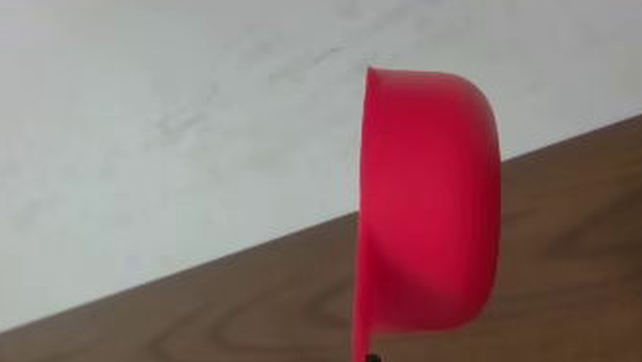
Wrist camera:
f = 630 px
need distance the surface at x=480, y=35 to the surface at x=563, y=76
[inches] 2.5 in
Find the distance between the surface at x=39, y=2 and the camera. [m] 0.504 m
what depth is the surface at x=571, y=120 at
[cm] 44.5 cm
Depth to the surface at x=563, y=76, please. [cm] 42.5 cm
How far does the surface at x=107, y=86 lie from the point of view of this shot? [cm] 54.0 cm
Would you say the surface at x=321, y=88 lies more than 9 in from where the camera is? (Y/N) Y
